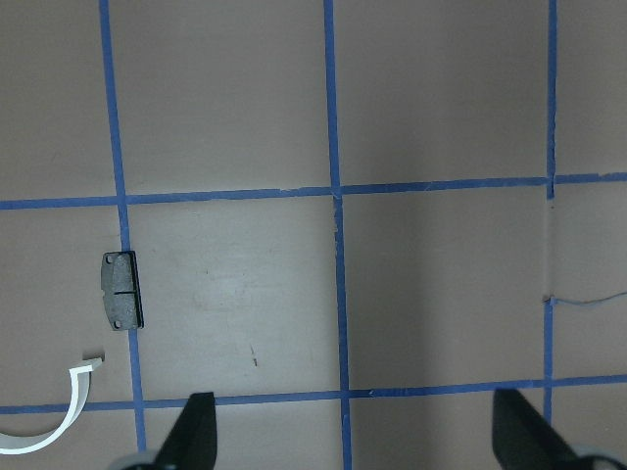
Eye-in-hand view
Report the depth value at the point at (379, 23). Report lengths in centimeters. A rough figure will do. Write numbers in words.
forty-nine centimetres
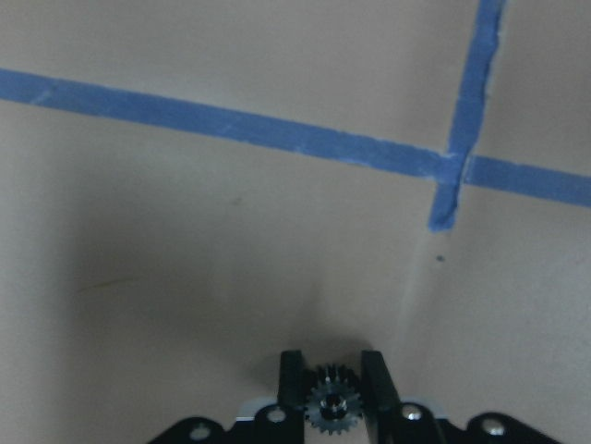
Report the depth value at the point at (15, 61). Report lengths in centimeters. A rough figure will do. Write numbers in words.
fourteen centimetres
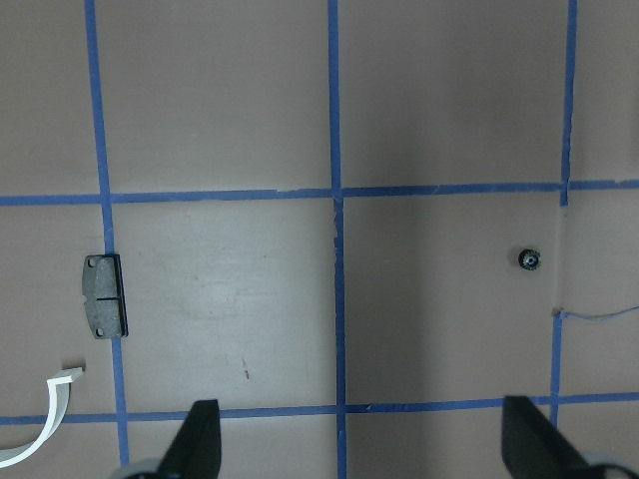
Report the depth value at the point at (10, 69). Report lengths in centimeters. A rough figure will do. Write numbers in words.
forty-six centimetres
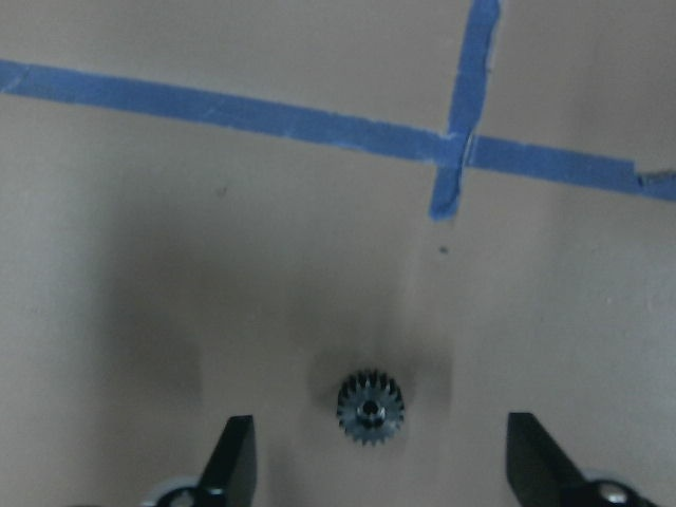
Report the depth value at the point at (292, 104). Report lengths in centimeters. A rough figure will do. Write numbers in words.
fifteen centimetres
